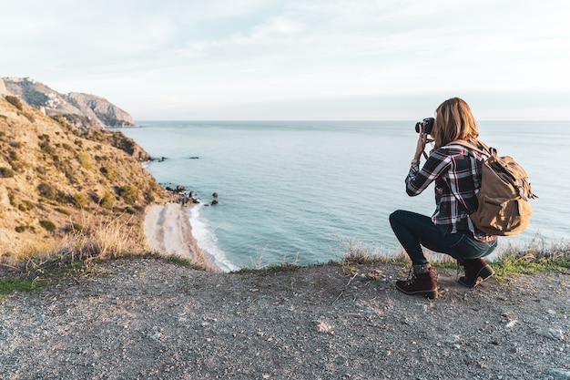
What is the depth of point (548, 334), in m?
4.109
